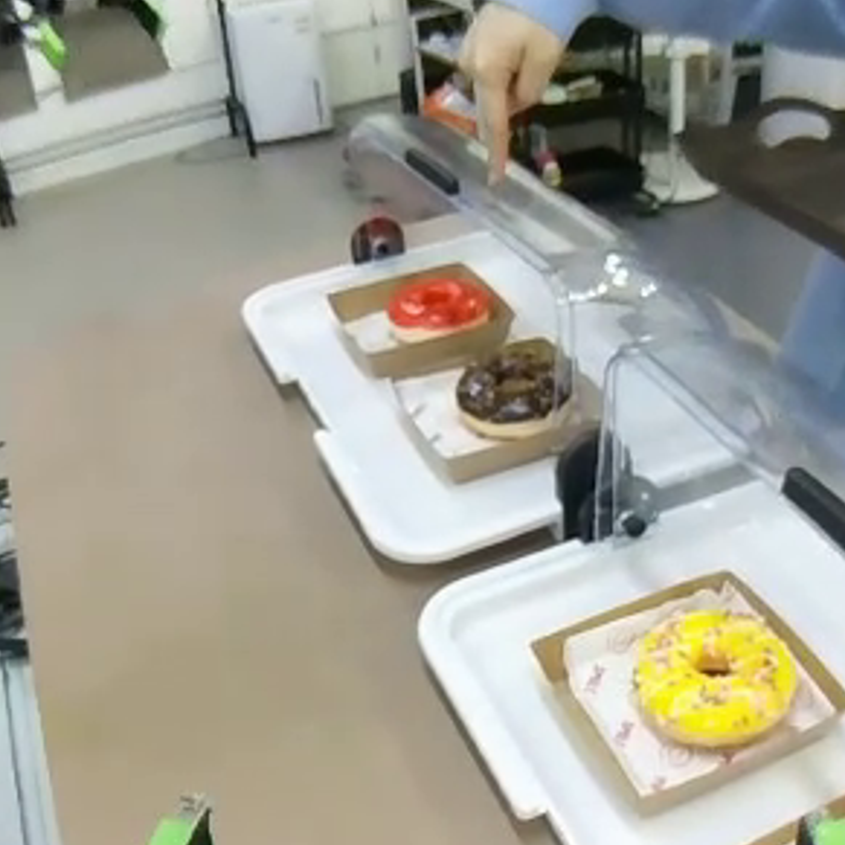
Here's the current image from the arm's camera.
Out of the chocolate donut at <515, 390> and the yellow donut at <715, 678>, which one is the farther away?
The chocolate donut.
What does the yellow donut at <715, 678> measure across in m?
0.091 m.
